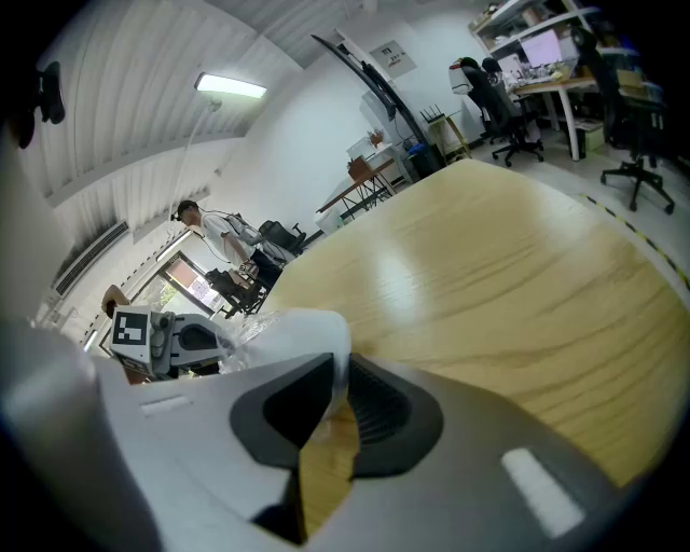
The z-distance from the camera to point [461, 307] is 0.11 m.
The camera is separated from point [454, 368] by 0.08 m.
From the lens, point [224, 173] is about 2.99 m away.
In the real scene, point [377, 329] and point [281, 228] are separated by 3.31 m, point to point.
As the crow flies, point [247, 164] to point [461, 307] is 4.23 m.
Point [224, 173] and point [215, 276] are 2.69 m apart.
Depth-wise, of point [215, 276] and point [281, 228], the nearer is point [215, 276].
